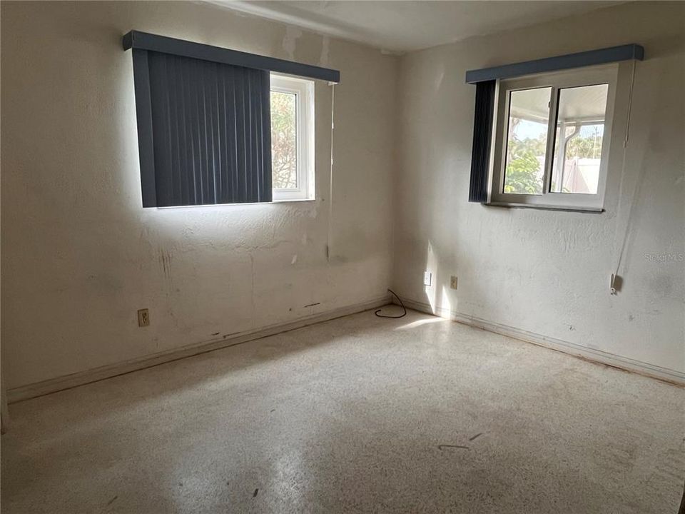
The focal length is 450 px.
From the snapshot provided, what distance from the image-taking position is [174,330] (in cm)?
290

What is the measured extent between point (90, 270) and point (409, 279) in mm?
2575

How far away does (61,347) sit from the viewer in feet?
8.11

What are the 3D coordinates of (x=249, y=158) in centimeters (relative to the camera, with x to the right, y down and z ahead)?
(-61, -65, 299)

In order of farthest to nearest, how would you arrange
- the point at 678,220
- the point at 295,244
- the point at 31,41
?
the point at 295,244 → the point at 678,220 → the point at 31,41

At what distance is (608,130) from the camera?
2822 mm

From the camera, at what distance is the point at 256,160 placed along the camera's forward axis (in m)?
3.03

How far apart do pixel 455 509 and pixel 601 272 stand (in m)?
1.97

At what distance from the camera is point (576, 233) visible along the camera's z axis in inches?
119

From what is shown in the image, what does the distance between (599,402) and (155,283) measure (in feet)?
8.63

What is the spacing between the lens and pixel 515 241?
3.35m

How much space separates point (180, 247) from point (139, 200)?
0.38 m

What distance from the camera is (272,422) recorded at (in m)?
2.22

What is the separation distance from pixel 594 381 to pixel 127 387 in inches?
107

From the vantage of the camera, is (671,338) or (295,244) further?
(295,244)

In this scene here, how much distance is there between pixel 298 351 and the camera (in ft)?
10.2

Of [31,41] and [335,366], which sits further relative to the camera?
[335,366]

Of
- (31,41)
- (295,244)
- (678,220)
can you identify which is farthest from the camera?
(295,244)

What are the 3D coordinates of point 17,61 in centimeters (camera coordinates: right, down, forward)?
(-156, -94, 218)

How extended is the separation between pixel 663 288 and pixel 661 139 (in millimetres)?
868

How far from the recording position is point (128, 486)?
1753 millimetres

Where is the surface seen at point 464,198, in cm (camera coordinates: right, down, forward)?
(98, -46, 361)

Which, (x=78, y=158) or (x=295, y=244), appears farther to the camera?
(x=295, y=244)
